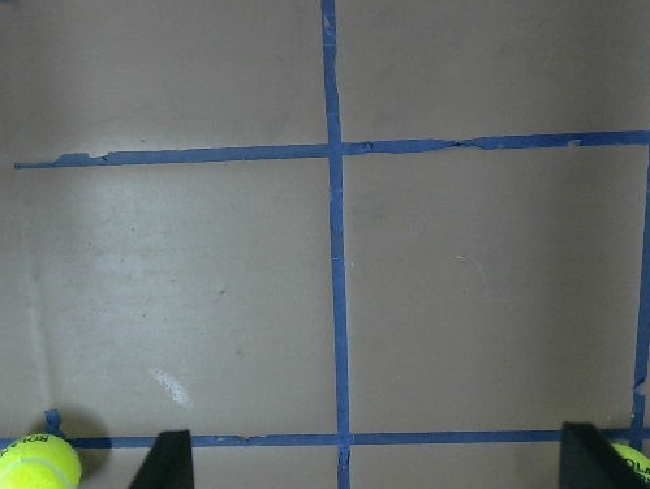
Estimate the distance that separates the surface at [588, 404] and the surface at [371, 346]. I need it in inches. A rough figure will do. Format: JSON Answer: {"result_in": 7}
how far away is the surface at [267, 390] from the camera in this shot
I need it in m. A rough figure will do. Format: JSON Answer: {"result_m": 0.50}
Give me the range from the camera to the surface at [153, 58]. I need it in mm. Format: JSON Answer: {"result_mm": 444}
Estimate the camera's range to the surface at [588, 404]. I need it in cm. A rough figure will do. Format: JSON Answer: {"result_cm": 49}
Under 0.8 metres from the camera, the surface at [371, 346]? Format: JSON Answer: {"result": true}
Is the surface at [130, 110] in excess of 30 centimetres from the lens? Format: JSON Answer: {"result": true}
